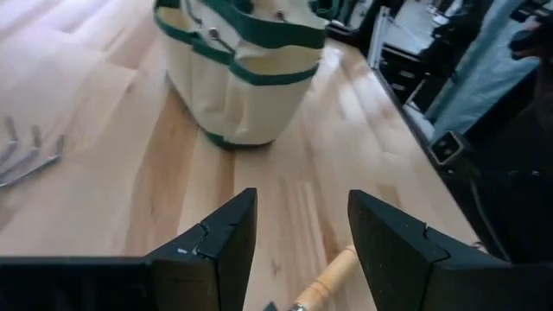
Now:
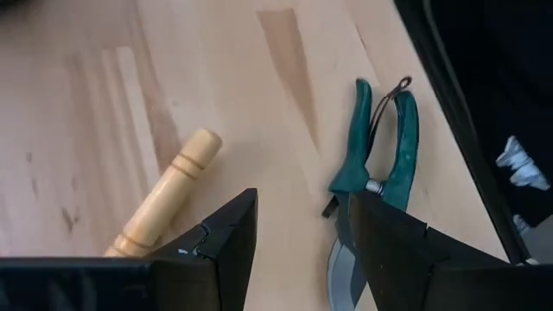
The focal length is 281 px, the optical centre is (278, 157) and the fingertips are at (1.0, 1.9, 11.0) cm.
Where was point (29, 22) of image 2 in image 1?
[266, 158]
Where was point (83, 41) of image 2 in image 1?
[287, 173]
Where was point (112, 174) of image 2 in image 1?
[299, 250]
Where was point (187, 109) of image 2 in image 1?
[340, 225]
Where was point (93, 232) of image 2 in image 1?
[288, 280]
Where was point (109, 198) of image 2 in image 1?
[297, 263]
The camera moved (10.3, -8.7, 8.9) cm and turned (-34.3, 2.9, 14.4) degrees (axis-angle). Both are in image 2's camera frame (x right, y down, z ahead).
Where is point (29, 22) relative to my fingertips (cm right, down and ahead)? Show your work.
Match in image 1: (266, 158)
Lens distortion: small
Corrected for the turn = (266, 158) rotated by (34.3, -2.9, -14.4) degrees = (224, -25)
Shift in x = 224 - 29 = 195 px
Pixels from centre = 224 - 278 = -54 px
Depth = (focal length × move right - pixels from centre × move ahead) / shift = (281 × 10.3 - (-54) × 8.9) / 195 = (2894.3 - (-480.6)) / 195 = 3374.9 / 195 = 17.3 cm
Right of the camera ≈ -15.5 cm
Down from the camera ≈ -8.4 cm
Offset = (right, down, depth) - fingertips = (-15.5, -8.4, 17.3) - (1.0, 1.9, 11.0) = (-16.5, -10.3, 6.3) cm
If I closed now, would that point be between the fingertips? no
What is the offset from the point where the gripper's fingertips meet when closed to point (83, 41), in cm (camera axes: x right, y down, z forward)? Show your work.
Match in image 1: (287, 173)
Lens distortion: small
Corrected for the turn = (287, 173) rotated by (34.3, -2.9, -14.4) degrees = (253, -11)
Shift in x = 253 - 83 = 170 px
Pixels from centre = 253 - 278 = -25 px
Depth = (focal length × move right - pixels from centre × move ahead) / shift = (281 × 10.3 - (-25) × 8.9) / 170 = (2894.3 - (-222.5)) / 170 = 3116.8 / 170 = 18.3 cm
Right of the camera ≈ -12.9 cm
Down from the camera ≈ -7.7 cm
Offset = (right, down, depth) - fingertips = (-12.9, -7.7, 18.3) - (1.0, 1.9, 11.0) = (-13.9, -9.6, 7.3) cm
If I closed now, would that point be between the fingertips? no
